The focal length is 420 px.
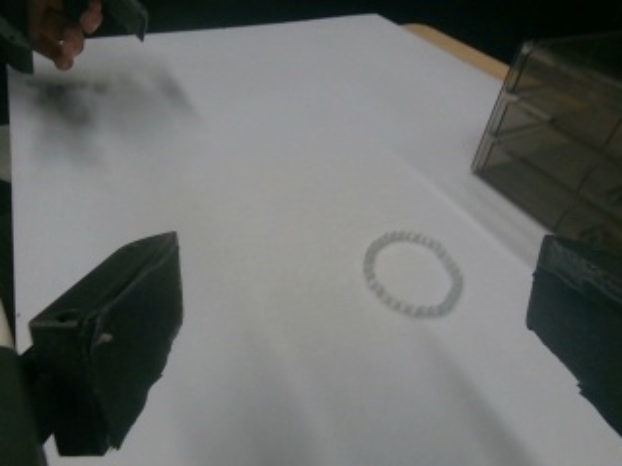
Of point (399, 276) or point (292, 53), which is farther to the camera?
point (292, 53)

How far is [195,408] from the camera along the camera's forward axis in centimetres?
19.1

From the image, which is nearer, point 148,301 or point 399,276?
point 148,301

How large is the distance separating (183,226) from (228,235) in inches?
1.23

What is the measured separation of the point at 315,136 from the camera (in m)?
0.37

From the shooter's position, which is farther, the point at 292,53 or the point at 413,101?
the point at 292,53

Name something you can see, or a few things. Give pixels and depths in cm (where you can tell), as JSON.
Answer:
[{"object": "drawer box", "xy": [619, 154], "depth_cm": 24.1}, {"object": "bracelet", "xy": [413, 272]}]

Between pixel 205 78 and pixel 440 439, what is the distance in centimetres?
39.9

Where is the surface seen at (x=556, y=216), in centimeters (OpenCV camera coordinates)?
(16.8, -1.1, 28.7)

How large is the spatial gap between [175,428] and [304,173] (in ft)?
0.67

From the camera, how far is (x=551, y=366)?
0.22m

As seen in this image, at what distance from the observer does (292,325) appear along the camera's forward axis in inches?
8.94

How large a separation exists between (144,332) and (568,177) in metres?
0.28

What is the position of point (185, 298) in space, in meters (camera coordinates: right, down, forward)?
(-0.070, 0.036, 0.235)

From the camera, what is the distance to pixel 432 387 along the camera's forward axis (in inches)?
8.09

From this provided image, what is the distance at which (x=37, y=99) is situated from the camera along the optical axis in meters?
0.39

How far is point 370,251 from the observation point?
0.892 ft

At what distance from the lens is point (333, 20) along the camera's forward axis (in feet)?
2.03
